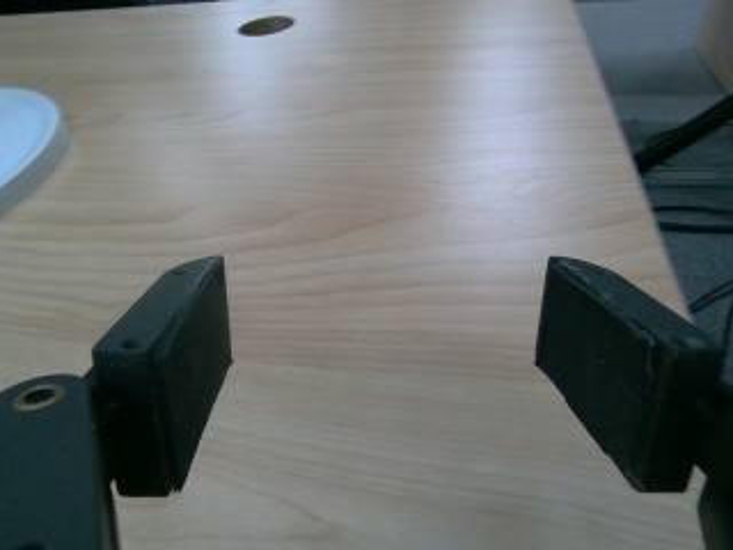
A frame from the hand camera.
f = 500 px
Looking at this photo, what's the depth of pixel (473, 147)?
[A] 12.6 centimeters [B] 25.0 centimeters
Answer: [B]
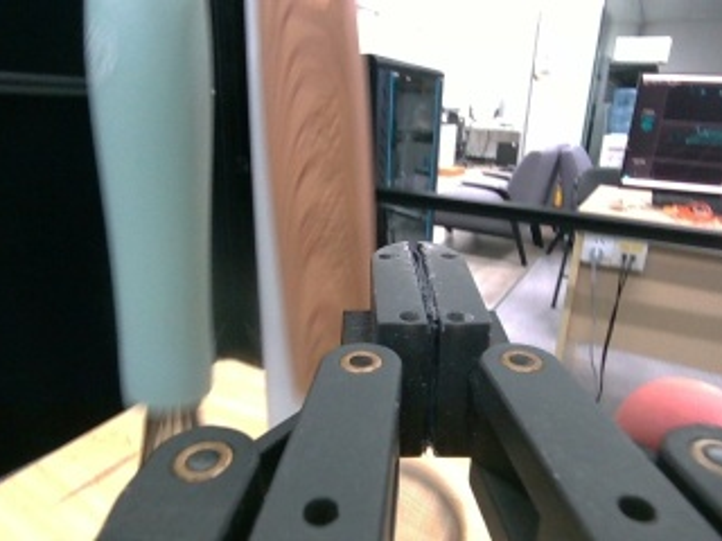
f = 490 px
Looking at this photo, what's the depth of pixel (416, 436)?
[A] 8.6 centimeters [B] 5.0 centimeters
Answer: [A]
